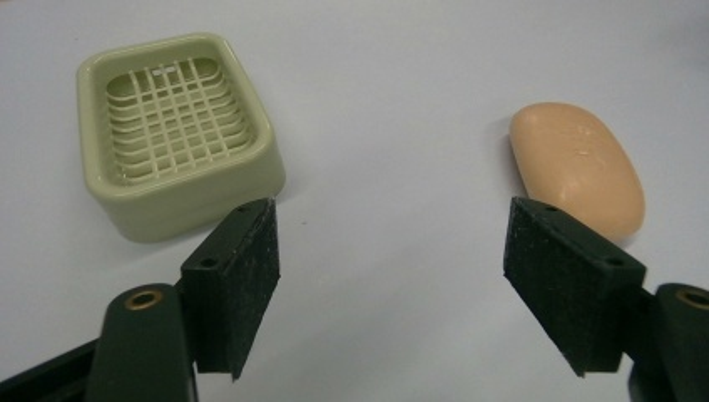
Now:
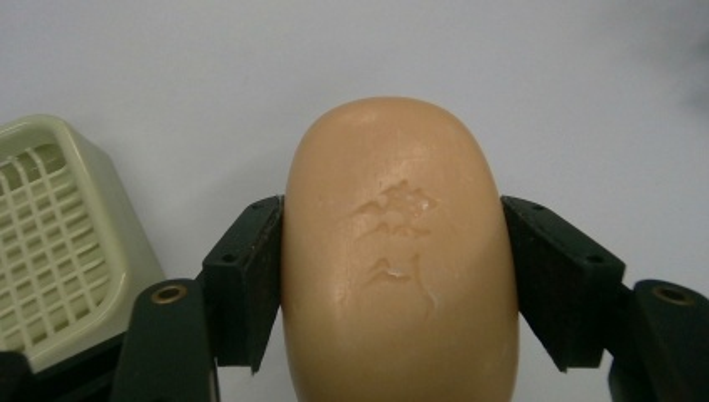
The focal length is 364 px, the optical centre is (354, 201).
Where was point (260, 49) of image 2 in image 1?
[366, 30]
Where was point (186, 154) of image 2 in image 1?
[304, 89]
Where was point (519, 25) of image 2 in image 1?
[585, 37]
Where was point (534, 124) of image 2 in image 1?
[604, 101]
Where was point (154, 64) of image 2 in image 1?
[280, 31]
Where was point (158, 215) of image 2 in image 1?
[278, 125]
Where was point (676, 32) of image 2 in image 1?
out of view
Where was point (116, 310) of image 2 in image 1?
[261, 156]
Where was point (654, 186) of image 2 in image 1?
out of view
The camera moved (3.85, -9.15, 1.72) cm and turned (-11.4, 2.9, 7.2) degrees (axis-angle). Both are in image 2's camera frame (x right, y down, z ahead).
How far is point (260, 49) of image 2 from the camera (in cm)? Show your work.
Match in image 1: (366, 30)
Lens distortion: small
Corrected for the turn = (366, 30) rotated by (11.4, -2.9, -7.2) degrees = (319, -68)
Shift in y = -68 − 49 = -117 px
Pixels from centre = -68 − 201 = -269 px
Depth = (focal length × move down − pixels from centre × move ahead) ÷ shift = (364 × (-9.15) − (-269) × 1.72) ÷ (-117) = (-3330.6 − (-462.68)) ÷ (-117) = -2867.92 ÷ (-117) = 24.5 cm
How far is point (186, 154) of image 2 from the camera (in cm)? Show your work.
Match in image 1: (304, 89)
Lens distortion: small
Corrected for the turn = (304, 89) rotated by (11.4, -2.9, -7.2) degrees = (260, 11)
Shift in y = 11 − 154 = -143 px
Pixels from centre = 11 − 201 = -190 px
Depth = (focal length × move down − pixels from centre × move ahead) ÷ shift = (364 × (-9.15) − (-190) × 1.72) ÷ (-143) = (-3330.6 − (-326.8)) ÷ (-143) = -3003.8 ÷ (-143) = 21.0 cm
